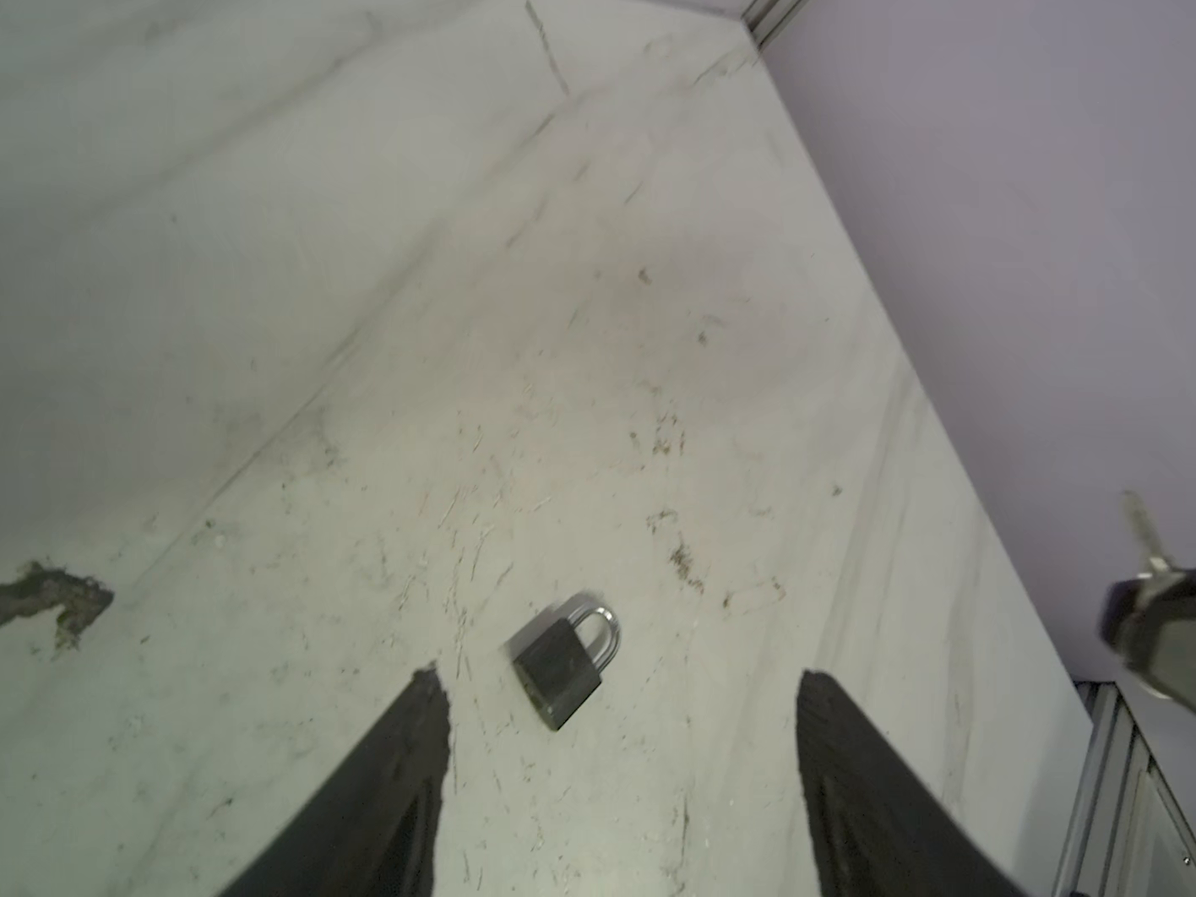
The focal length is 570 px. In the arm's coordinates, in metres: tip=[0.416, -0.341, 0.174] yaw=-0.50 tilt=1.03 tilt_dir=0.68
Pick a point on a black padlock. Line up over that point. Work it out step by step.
Black padlock: at (557, 670)
Spot straight below the gripper: (392, 695)
Offset right in the picture: about 0.064 m
Offset up in the picture: about 0.008 m
Picture right, in the arm's axes = (cos(yaw), sin(yaw)) = (cos(-0.50), sin(-0.50)) = (0.878, -0.479)
Picture up, in the arm's axes = (-sin(yaw), cos(yaw)) = (0.479, 0.878)
Move = offset right * picture right + offset up * picture up = 0.064 * (0.878, -0.479) + 0.008 * (0.479, 0.878) = (0.060, -0.024) m
Target = tip + move = (0.416, -0.341) + (0.060, -0.024) = (0.476, -0.365) m
Distance to move = sqrt(0.060^2 + (-0.024)^2) = 0.065 m
Lined up to begin with (within 0.02 m)? 0.065 >= 0.02, so no
